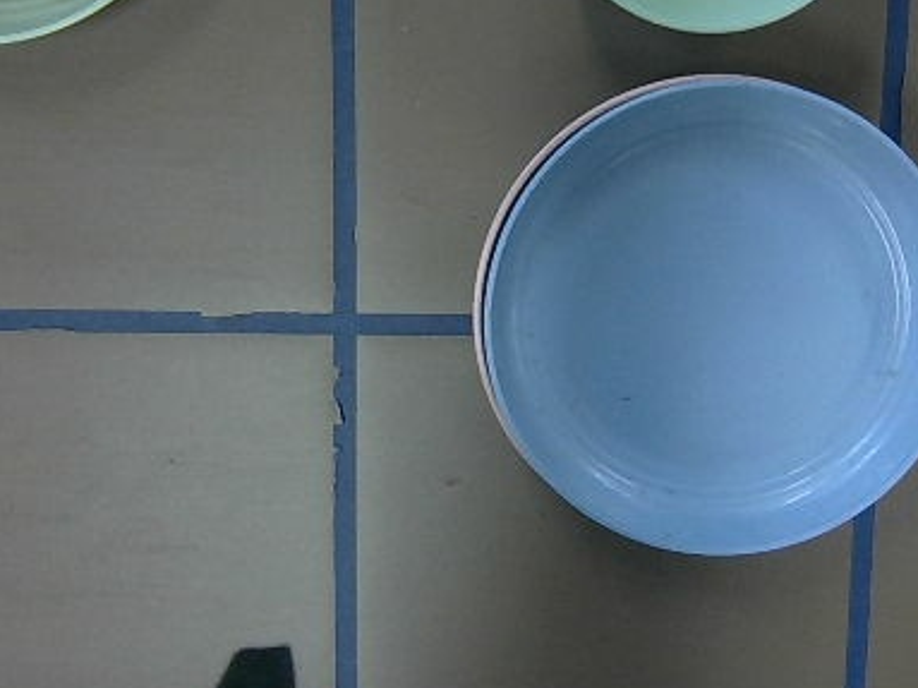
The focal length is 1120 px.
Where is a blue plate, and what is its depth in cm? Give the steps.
Position in the image: (722, 276)
Opposite edges: (552, 485), (893, 144)
Size in pixels = √((893 − 552)² + (485 − 144)²) = 482 px
Physical size ≈ 20.3 cm
Depth = focal length × physical size ÷ size in pixels = 1120 × 20.3 ÷ 482 = 47.2 cm
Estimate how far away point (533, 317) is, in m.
0.487
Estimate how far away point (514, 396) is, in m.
0.480
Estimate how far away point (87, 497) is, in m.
0.511
